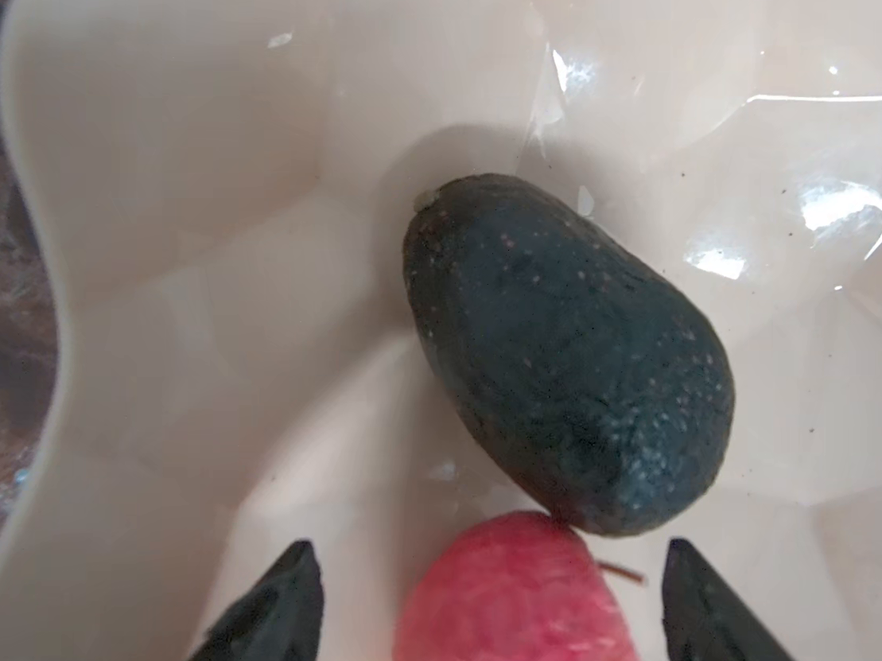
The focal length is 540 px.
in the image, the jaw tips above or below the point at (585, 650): above
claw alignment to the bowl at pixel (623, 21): 3.5 centimeters right and 7.9 centimeters up
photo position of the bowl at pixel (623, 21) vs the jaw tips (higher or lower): higher
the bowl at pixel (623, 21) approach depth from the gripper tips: 8.3 centimeters
